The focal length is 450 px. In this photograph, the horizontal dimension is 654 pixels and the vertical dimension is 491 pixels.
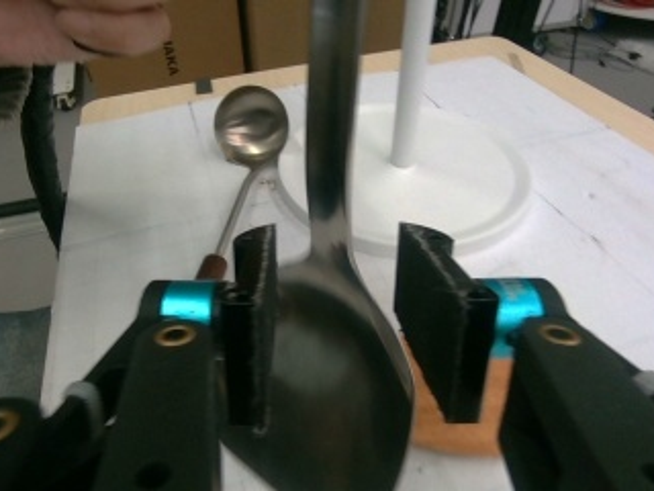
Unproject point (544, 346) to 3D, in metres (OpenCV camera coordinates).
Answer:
(0.031, 0.014, 0.066)

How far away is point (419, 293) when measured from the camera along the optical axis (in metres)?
0.098

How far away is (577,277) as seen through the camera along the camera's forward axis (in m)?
0.308

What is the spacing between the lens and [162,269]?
0.307 m

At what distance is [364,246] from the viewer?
319 mm

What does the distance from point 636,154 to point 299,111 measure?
0.317m

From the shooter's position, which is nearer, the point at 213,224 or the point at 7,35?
the point at 7,35

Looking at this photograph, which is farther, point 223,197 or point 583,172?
point 583,172

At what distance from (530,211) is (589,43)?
2534mm

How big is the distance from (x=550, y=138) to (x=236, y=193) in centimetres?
30.0

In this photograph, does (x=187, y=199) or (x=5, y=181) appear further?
(x=5, y=181)

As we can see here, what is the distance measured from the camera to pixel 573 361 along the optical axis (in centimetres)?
6.3

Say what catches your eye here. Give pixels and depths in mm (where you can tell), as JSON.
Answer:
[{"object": "small ladle", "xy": [250, 123], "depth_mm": 387}, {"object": "metal spoon", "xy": [330, 359]}]

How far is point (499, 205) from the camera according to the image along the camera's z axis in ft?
1.131

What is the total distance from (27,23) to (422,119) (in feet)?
1.140

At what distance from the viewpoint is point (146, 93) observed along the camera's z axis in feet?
1.793

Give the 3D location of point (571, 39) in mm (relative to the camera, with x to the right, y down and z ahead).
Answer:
(1249, -1058, 2371)

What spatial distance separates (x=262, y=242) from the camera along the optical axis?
0.325ft
